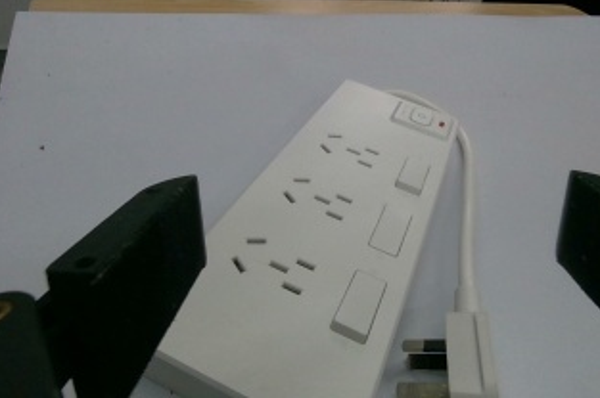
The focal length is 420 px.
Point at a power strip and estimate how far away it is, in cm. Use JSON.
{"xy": [282, 331], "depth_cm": 14.8}
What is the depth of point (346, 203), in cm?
20.1
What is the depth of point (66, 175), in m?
0.216
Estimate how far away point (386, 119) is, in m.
0.265
